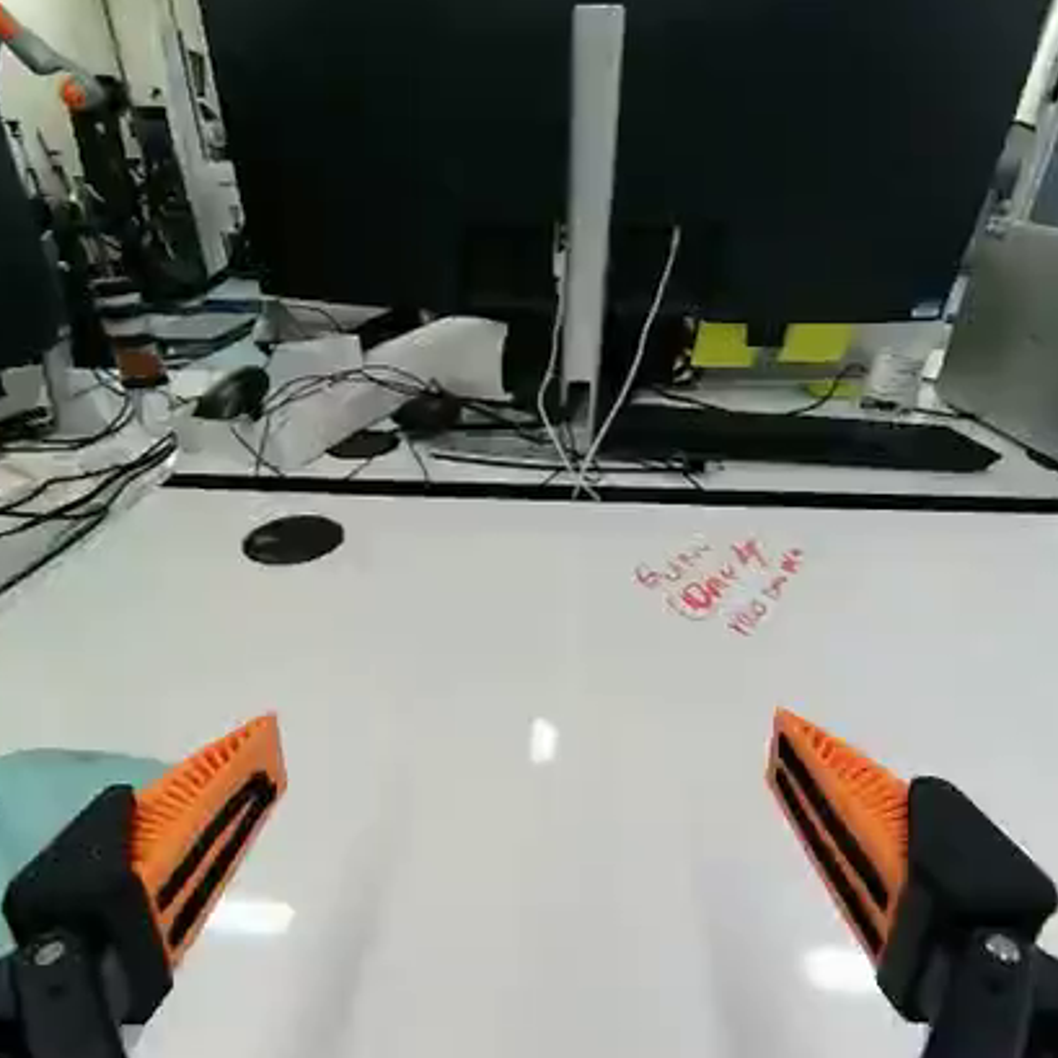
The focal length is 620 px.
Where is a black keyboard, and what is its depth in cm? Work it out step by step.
Position in the image: (645, 430)
Opposite edges: (612, 429), (989, 448)
Apparent size = sqrt((989 - 612)^2 + (448 - 429)^2) = 377 px
Physical size ≈ 41.5 cm
Depth = focal length * physical size / apparent size = 620 * 41.5 / 377 = 68.2 cm
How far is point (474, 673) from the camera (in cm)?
41.9
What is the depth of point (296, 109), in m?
0.579
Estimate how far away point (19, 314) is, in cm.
67.2
